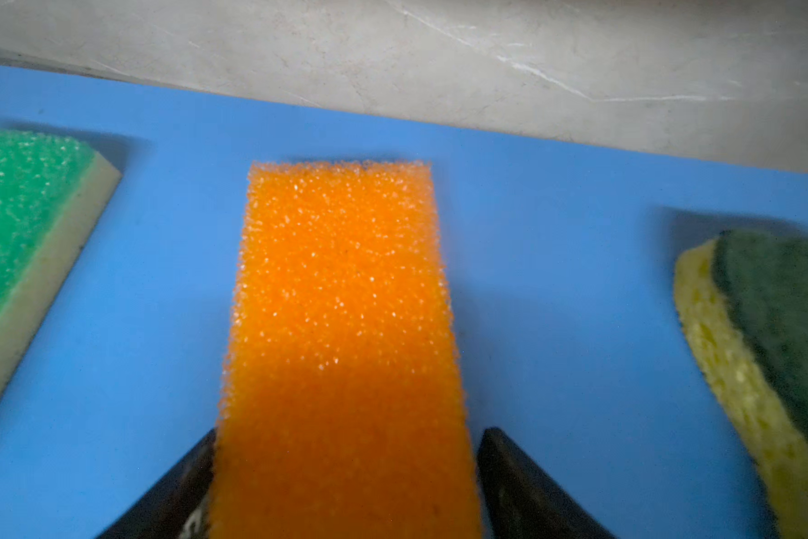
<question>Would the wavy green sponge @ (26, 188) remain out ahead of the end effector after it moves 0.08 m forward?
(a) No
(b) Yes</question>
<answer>a</answer>
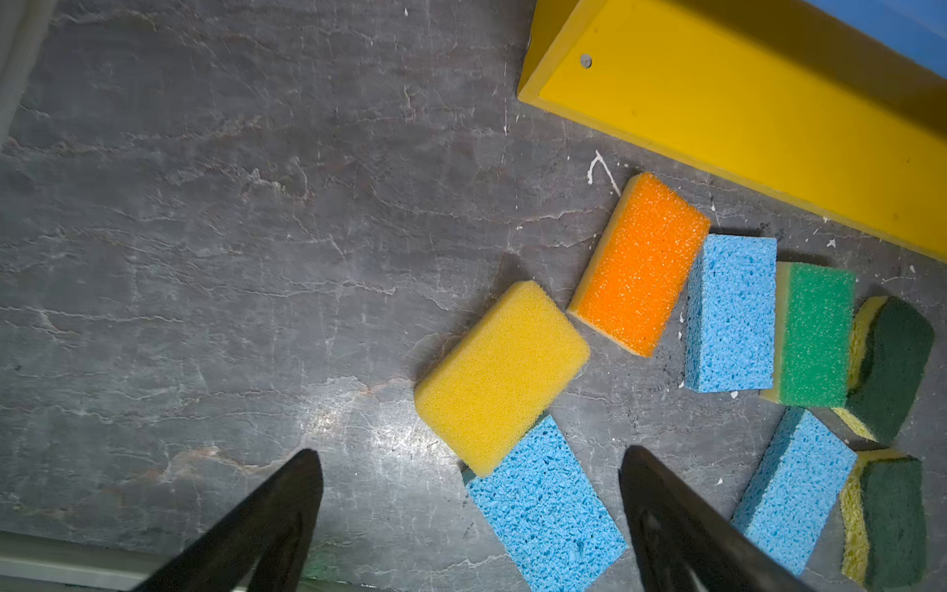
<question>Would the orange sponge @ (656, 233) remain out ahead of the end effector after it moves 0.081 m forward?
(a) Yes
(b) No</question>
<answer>a</answer>
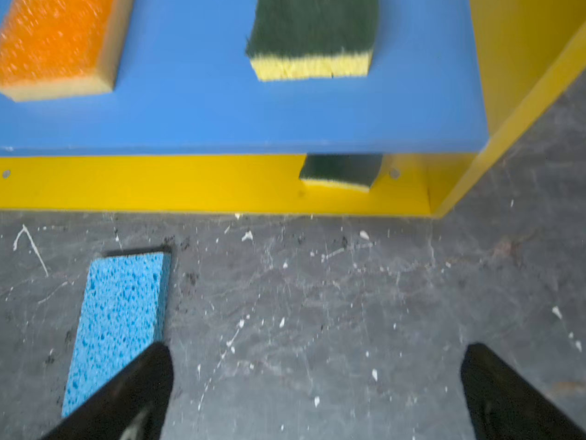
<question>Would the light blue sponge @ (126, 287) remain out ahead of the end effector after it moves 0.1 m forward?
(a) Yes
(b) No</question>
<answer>a</answer>
